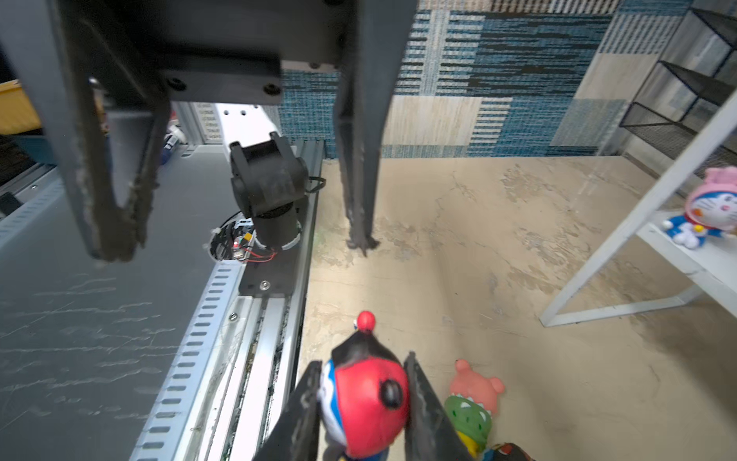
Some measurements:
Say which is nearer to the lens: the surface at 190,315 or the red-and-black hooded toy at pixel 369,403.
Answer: the red-and-black hooded toy at pixel 369,403
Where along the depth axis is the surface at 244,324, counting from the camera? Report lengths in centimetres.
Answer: 31.8 cm
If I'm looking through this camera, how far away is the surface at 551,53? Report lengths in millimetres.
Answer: 551 mm
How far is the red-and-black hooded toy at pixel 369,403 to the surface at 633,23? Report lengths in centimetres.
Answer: 80.8 cm
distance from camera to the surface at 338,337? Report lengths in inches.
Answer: 12.3 in
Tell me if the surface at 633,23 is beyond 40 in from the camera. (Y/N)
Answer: N
